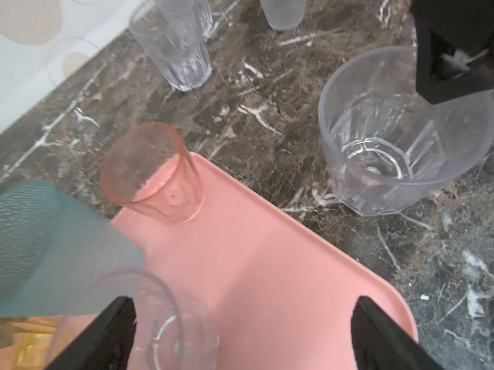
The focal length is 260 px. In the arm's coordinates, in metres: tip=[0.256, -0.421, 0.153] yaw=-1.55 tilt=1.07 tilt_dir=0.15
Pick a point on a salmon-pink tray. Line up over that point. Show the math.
Salmon-pink tray: at (275, 254)
Where the gripper would land: (280, 334)
Offset right in the image ≈ 0.001 m
Offset up in the image ≈ 0.056 m
Image right, in the arm's axes = (cos(yaw), sin(yaw)) = (cos(-1.55), sin(-1.55)) = (0.021, -1.000)
Image up, in the arm's axes = (-sin(yaw), cos(yaw)) = (1.000, 0.021)
Move = offset right * image right + offset up * image up = 0.001 * (0.021, -1.000) + 0.056 * (1.000, 0.021) = (0.056, 0.000) m
New position = tip + move = (0.256, -0.421) + (0.056, 0.000) = (0.312, -0.421) m
Distance to move = sqrt(0.056^2 + 0.000^2) = 0.056 m
Lined up before the move (within 0.02 m)? 0.056 >= 0.02, so no
